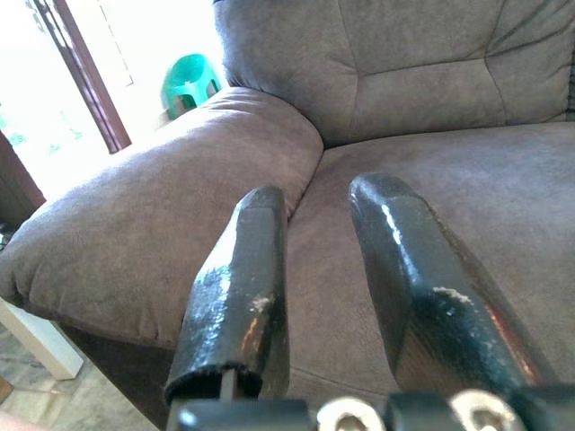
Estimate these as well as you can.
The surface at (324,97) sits 0.70 metres from the camera.
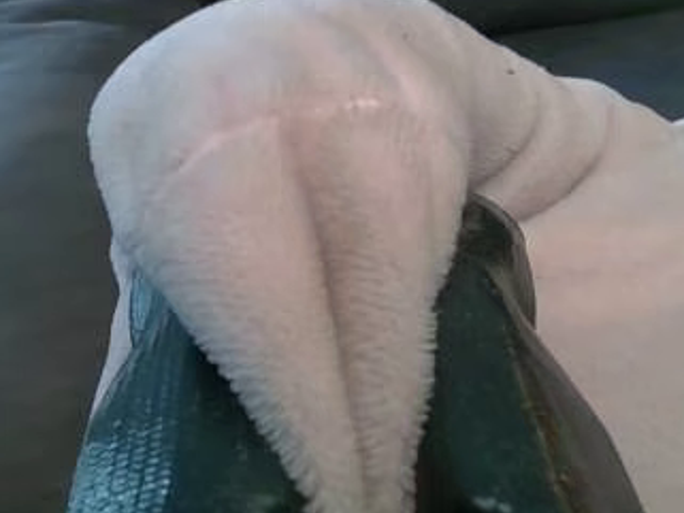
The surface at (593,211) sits 0.12 metres from the camera.
